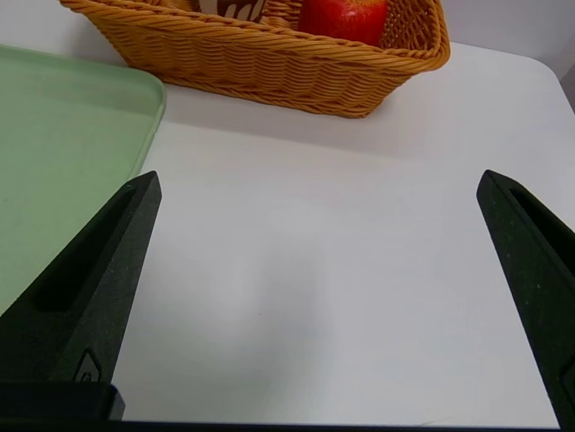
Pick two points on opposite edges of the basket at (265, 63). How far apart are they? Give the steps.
True span ≈ 26.3 cm
Edge pixels: (110, 42), (449, 42)
Apparent span = 449 - 110 = 339 px
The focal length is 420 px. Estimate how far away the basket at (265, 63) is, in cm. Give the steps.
Depth = focal length · true span / apparent span = 420 · 26.3 / 339 = 32.6 cm
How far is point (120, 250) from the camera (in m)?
0.093
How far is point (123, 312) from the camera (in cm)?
9.6
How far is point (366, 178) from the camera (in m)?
0.342
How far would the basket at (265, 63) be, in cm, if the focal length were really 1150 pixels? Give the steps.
Depth = focal length · true span / apparent span = 1150 · 26.3 / 339 = 89.2 cm
